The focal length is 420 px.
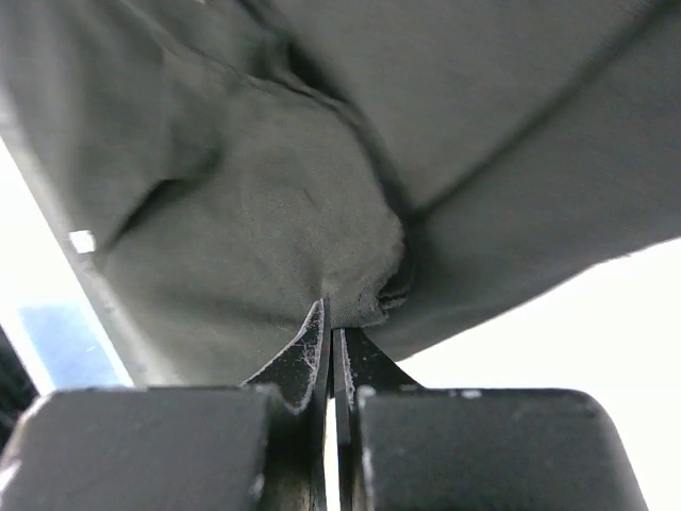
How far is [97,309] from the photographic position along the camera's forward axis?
1.303 ft

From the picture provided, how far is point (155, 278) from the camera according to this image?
10.16 inches

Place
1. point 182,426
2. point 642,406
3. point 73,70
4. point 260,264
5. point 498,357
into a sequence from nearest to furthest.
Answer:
point 182,426
point 642,406
point 498,357
point 260,264
point 73,70

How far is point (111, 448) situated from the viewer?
0.103 feet

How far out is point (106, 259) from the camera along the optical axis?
288 mm

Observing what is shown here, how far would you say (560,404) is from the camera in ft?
0.110

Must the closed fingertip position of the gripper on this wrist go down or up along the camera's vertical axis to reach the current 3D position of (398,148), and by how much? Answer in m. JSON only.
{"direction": "up", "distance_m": 0.061}

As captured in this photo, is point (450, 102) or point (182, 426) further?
point (450, 102)

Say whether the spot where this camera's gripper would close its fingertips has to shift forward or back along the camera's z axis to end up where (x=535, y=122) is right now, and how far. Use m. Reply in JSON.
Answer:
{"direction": "back", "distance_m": 0.022}

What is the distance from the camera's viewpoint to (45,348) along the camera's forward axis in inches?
22.44

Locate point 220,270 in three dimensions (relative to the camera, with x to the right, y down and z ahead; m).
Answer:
(-0.064, 0.008, 0.225)

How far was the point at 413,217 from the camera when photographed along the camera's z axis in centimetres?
16.0

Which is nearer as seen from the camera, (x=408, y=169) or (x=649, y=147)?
(x=649, y=147)

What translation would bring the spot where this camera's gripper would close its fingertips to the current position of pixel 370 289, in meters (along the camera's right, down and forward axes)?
(0.015, -0.008, 0.016)

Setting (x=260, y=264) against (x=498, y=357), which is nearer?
(x=498, y=357)

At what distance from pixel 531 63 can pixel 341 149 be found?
0.073 meters

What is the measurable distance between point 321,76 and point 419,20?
1.74 inches

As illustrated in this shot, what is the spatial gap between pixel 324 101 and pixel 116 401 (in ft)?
0.497

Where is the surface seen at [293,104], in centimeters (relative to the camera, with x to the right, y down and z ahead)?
(-1.9, -6.3, 17.4)

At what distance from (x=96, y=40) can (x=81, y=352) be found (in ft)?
1.211

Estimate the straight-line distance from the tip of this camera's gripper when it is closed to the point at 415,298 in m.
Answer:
0.039

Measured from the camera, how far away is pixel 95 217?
0.942ft

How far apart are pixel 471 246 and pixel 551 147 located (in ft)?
0.135

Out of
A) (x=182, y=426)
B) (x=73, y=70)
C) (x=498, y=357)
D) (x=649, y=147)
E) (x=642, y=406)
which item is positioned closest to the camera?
(x=182, y=426)

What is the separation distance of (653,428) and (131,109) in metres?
0.283

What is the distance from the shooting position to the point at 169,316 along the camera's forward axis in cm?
25.9

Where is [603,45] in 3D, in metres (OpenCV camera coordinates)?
(0.072, -0.057, 0.111)
